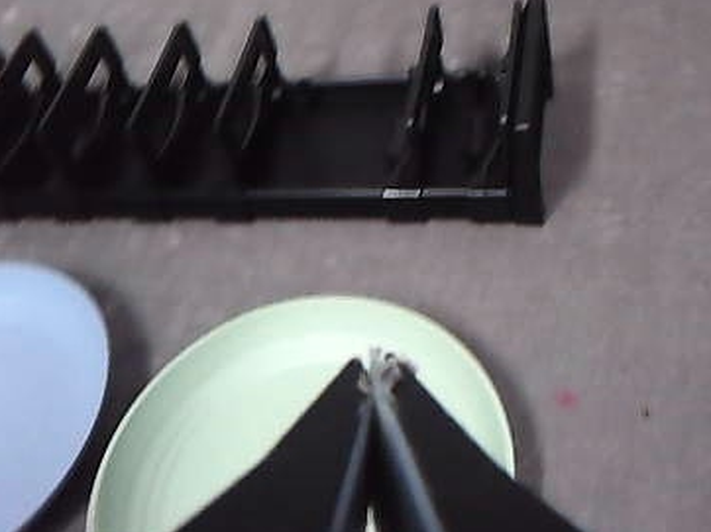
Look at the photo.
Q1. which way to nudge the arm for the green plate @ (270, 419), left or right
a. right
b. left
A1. b

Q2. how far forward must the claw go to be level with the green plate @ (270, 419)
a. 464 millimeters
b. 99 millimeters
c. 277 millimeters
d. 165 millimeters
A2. c

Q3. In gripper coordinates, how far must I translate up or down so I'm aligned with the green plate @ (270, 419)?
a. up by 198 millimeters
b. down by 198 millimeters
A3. b

